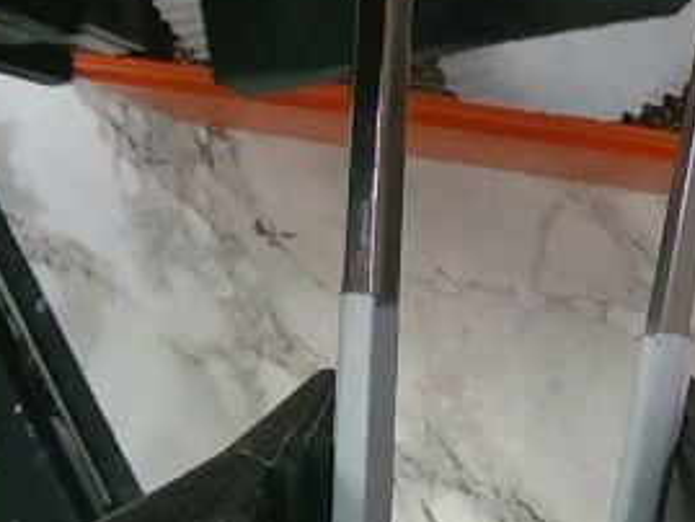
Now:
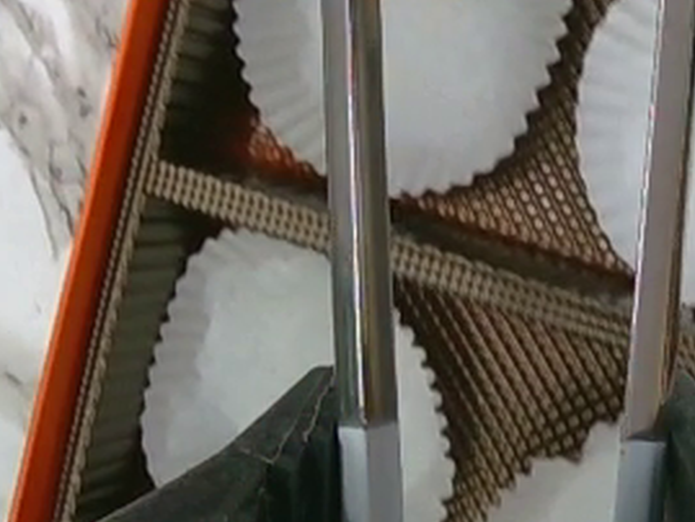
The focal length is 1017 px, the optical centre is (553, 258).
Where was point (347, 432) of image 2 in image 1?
on the gripper
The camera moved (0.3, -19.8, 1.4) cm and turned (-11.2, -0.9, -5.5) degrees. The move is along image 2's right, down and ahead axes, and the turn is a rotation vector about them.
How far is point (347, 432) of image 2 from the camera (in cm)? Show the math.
In image 1: it moves with the camera, so can't triangulate
Depth ≈ 11.8 cm
